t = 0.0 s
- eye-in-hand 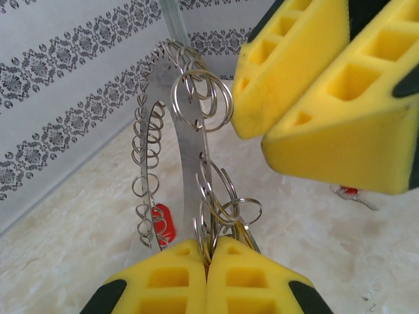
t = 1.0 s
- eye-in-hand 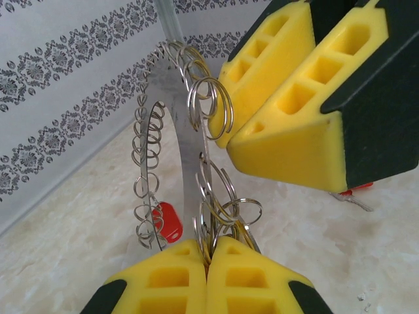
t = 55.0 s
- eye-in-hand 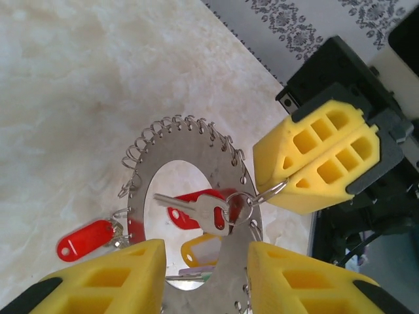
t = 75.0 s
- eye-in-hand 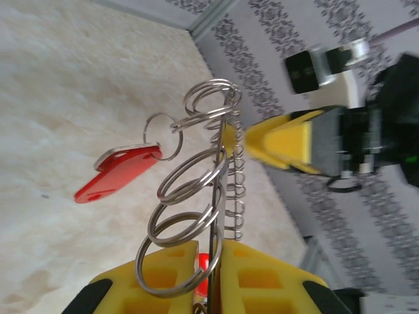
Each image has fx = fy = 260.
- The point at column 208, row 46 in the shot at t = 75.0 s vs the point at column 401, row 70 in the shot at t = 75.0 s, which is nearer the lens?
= point at column 401, row 70 in the shot at t = 75.0 s
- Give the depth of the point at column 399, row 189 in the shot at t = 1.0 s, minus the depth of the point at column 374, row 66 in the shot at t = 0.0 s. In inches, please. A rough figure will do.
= 11
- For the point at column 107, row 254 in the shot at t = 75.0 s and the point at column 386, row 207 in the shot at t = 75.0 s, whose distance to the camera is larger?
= point at column 386, row 207 in the shot at t = 75.0 s
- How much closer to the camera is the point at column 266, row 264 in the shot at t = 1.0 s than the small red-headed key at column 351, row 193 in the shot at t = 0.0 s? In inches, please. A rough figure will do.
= 11
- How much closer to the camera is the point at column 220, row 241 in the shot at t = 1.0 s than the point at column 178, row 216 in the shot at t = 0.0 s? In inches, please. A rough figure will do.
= 13
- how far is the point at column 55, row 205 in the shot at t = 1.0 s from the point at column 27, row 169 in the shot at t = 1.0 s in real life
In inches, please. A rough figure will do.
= 4
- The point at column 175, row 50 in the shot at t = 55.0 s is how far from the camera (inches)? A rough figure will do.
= 16
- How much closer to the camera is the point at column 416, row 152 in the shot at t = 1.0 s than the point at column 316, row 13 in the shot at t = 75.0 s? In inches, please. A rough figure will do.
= 22
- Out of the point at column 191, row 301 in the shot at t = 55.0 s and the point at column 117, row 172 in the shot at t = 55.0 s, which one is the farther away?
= point at column 117, row 172 in the shot at t = 55.0 s
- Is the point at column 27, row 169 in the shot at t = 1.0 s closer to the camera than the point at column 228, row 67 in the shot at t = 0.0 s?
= yep
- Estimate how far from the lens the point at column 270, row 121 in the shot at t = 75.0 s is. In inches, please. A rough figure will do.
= 10
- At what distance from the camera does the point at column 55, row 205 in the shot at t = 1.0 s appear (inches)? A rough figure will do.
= 20
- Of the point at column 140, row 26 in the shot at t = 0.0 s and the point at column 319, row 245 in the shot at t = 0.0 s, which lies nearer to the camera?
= point at column 319, row 245 in the shot at t = 0.0 s
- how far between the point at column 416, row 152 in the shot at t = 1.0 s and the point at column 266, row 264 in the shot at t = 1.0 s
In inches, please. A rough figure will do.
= 3
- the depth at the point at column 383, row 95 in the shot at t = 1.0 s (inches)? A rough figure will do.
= 3
